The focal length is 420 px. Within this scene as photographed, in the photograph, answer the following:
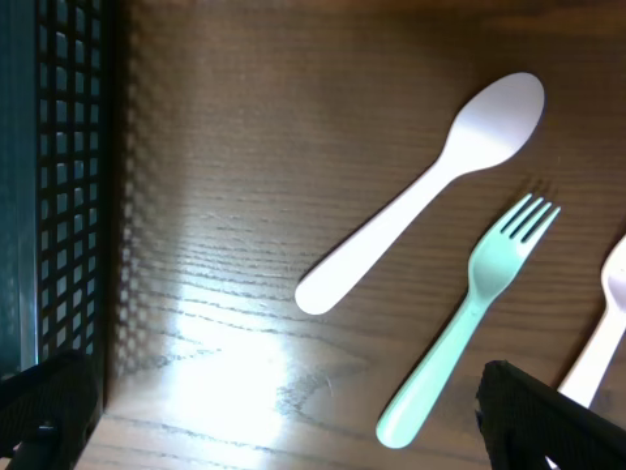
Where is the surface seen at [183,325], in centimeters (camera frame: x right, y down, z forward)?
(-7.5, 5.2, 23.8)

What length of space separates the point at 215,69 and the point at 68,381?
0.17m

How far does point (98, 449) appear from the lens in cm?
25.9

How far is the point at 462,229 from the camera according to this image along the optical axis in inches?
8.83

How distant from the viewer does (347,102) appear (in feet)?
0.69

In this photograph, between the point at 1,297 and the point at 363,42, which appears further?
the point at 1,297

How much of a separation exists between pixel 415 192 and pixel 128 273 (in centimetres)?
16.2

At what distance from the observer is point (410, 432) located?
0.25 metres

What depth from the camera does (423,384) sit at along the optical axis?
0.24m

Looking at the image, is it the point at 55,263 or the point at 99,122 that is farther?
the point at 99,122

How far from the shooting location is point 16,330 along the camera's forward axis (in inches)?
9.28

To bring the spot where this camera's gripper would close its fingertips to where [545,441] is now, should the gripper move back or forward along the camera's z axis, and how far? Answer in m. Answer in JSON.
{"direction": "back", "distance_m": 0.020}

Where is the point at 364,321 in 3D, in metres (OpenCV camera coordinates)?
(0.028, 0.048, 0.237)

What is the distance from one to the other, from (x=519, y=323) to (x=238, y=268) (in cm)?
15.6

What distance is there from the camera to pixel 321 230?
22.5cm

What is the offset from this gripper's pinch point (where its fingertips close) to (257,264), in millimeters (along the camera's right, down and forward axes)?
(-23, -19, 135)

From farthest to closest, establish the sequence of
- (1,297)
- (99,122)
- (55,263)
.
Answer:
(1,297)
(99,122)
(55,263)

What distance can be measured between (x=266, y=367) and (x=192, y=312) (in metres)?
0.05

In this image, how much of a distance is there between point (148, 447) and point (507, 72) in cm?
29.2

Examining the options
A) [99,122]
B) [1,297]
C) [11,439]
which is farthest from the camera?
[1,297]

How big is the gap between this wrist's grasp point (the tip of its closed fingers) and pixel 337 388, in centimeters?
16.3

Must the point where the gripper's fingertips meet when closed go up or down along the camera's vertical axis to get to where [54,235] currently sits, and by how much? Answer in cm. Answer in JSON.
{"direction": "up", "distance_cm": 3.4}

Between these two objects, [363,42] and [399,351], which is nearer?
[363,42]

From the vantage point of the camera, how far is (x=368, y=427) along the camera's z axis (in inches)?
9.95

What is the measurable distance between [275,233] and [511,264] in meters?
0.12

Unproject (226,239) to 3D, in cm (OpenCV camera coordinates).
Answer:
(-4.7, 0.2, 22.6)

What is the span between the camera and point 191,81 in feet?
0.68
